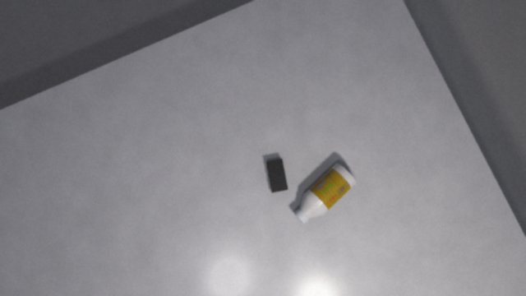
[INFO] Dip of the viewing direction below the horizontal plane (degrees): 83
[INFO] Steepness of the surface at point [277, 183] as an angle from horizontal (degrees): 0
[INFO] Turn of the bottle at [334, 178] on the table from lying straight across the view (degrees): 43
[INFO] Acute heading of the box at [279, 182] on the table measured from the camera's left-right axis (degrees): 79
